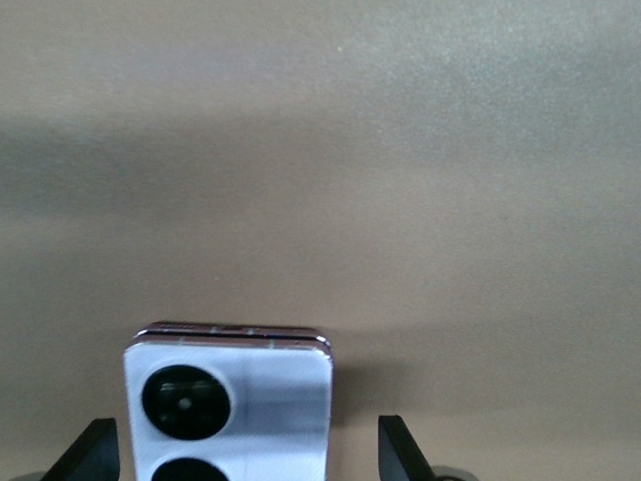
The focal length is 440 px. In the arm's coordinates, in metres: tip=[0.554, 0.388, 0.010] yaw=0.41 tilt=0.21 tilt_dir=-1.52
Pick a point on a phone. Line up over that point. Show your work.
Phone: at (231, 401)
Going straight down, the gripper lands at: (249, 424)
Gap right in the picture ~ -0.006 m
Gap up in the picture ~ 0.012 m
Picture right, in the arm's axes = (cos(yaw), sin(yaw)) = (cos(0.41), sin(0.41)) = (0.917, 0.399)
Picture up, in the arm's axes = (-sin(yaw), cos(yaw)) = (-0.399, 0.917)
Move = gap right * picture right + gap up * picture up = -0.006 * (0.917, 0.399) + 0.012 * (-0.399, 0.917) = (-0.010, 0.009) m
Target = tip + move = (0.554, 0.388) + (-0.010, 0.009) = (0.544, 0.397) m
Length of the move = sqrt((-0.010)**2 + 0.009**2) = 0.013 m
Lined up before the move (within 0.02 m)? 0.013 < 0.02, so yes
